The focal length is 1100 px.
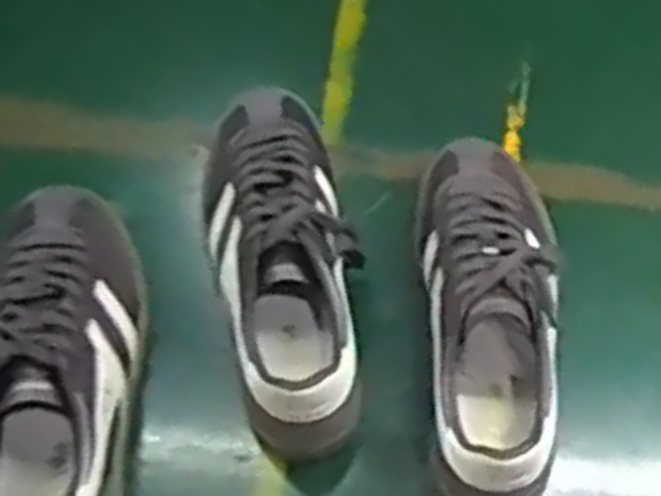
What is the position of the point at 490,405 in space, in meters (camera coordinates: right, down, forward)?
(0.103, 0.102, 0.701)

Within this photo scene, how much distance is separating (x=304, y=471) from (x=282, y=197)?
181 millimetres

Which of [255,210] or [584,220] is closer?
[255,210]

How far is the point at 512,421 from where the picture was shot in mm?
702

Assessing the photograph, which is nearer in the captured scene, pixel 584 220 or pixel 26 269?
pixel 26 269

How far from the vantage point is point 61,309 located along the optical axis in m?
0.701

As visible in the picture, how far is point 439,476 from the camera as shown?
27.34 inches

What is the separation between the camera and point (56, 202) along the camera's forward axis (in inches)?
30.13

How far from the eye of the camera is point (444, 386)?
0.669 metres

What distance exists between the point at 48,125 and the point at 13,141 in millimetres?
31

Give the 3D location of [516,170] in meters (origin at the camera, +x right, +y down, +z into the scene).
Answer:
(0.133, -0.056, 0.783)

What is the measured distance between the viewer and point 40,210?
76.3cm

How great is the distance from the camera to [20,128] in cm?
86.7

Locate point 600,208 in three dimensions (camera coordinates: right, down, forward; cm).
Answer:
(20.0, -2.9, 80.3)

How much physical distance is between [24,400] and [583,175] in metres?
0.426

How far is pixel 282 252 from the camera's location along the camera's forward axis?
0.695m

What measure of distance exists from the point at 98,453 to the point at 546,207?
0.349 metres

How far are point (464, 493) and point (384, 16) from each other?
571 mm

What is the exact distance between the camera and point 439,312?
2.301 feet

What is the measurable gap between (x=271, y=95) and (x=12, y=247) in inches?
8.01
